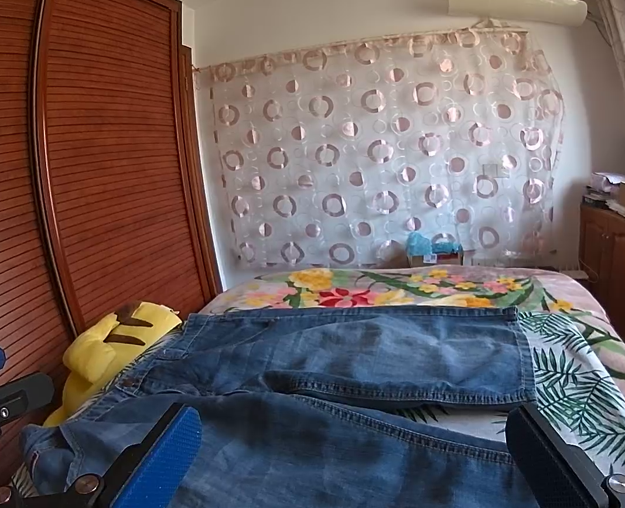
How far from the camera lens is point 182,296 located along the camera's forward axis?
1461 mm

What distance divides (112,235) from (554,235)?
2.18 metres

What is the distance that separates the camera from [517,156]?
1823mm

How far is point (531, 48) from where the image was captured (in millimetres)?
1683

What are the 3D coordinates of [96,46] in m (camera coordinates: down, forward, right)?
(-0.754, 0.979, -0.770)

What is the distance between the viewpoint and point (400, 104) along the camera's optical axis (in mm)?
2020

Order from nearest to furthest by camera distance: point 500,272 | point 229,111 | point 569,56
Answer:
point 500,272 < point 569,56 < point 229,111

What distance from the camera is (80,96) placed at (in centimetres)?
95.3

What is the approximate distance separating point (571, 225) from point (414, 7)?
164.8cm

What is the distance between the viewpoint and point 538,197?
1.81 metres

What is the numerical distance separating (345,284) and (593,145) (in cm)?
179.3

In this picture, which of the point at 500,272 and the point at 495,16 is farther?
the point at 495,16

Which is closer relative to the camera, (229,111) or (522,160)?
(522,160)

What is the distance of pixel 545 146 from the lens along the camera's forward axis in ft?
5.75

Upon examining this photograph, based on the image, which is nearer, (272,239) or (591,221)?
(591,221)

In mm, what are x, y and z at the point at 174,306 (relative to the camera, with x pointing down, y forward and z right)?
(197, 1402, -562)

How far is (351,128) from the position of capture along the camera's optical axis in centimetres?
213.1

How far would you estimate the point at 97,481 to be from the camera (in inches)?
2.72

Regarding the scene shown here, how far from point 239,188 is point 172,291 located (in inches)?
46.08

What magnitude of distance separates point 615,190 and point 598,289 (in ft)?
1.85

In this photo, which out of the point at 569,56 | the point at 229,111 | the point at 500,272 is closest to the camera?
the point at 500,272

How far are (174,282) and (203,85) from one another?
159.0 centimetres

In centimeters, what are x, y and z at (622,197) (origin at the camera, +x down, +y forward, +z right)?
(-35.8, 135.9, 153.7)
